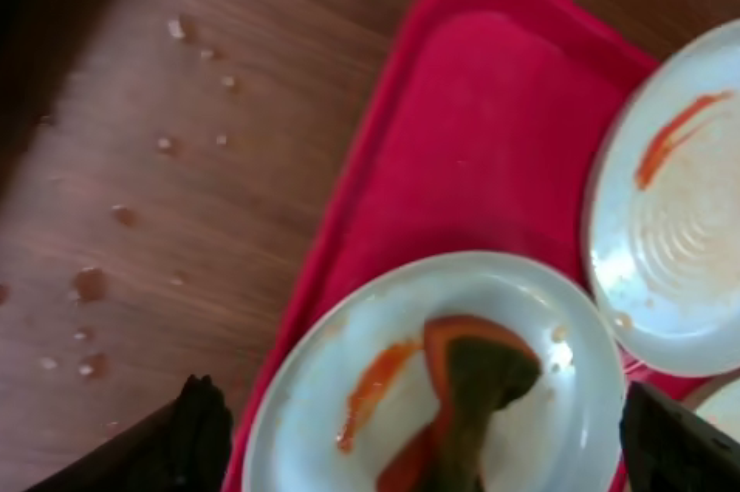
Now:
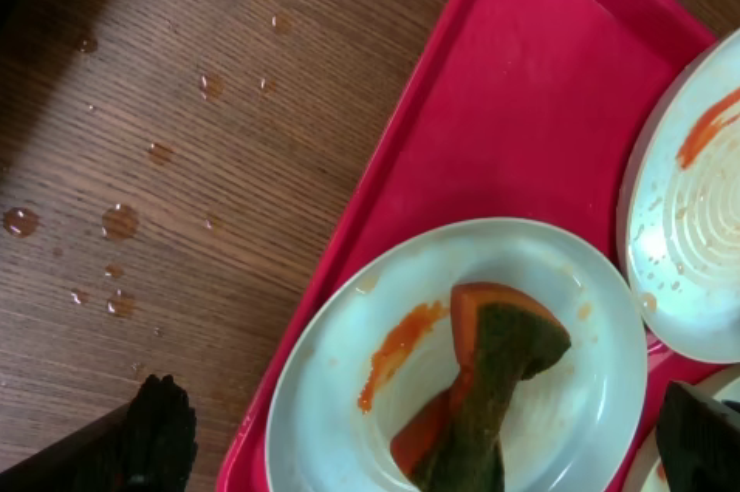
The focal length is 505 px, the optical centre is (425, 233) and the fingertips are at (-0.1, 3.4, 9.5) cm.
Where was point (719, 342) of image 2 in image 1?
[698, 355]
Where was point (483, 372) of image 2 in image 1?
[456, 406]
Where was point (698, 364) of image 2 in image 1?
[679, 379]
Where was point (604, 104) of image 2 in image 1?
[558, 133]
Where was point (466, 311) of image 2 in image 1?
[438, 346]
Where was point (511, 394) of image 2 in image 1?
[486, 426]
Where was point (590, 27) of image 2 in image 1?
[537, 62]
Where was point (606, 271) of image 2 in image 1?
[573, 296]
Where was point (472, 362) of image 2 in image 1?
[449, 396]
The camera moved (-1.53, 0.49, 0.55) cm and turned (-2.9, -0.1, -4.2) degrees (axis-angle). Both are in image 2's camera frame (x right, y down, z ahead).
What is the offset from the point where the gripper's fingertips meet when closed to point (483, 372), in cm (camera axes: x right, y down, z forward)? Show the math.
Same point in image 1: (456, 406)
Lens distortion: small
Without the rotation = (456, 406) rotated by (2.9, 0.1, 4.2) degrees = (445, 380)
Disparity in x = 445 − 483 = -38 px
Pixels from centre = 445 − 425 = 20 px
Depth = (focal length × move right − pixels from centre × move ahead) ÷ disparity = (505 × (-1.53) − 20 × 0.55) ÷ (-38) = (-772.65 − 11) ÷ (-38) = -783.65 ÷ (-38) = 20.6 cm
Right of the camera = (x − centre x) × depth ÷ focal length = (483 − 425) × 20.6 ÷ 505 = 2.4 cm
Down from the camera = (y − centre y) × depth ÷ focal length = (372 − 233) × 20.6 ÷ 505 = 5.7 cm
Offset = (right, down, depth) − fingertips = (2.4, 5.7, 20.6) − (-0.1, 3.4, 9.5) = (2.5, 2.3, 11.1) cm
Would closing now pinch that exact spot? no
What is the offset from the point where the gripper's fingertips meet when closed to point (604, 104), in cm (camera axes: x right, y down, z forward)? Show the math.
Same point in image 1: (558, 133)
Lens distortion: small
Without the rotation = (558, 133) rotated by (2.9, 0.1, 4.2) degrees = (568, 116)
Disparity in x = 568 − 604 = -36 px
Pixels from centre = 568 − 425 = 143 px
Depth = (focal length × move right − pixels from centre × move ahead) ÷ disparity = (505 × (-1.53) − 143 × 0.55) ÷ (-36) = (-772.65 − 78.65) ÷ (-36) = -851.3 ÷ (-36) = 23.6 cm
Right of the camera = (x − centre x) × depth ÷ focal length = (604 − 425) × 23.6 ÷ 505 = 8.4 cm
Down from the camera = (y − centre y) × depth ÷ focal length = (104 − 233) × 23.6 ÷ 505 = -6.0 cm
Offset = (right, down, depth) − fingertips = (8.4, -6.0, 23.6) − (-0.1, 3.4, 9.5) = (8.5, -9.4, 14.1) cm
Would closing now pinch that exact spot? no
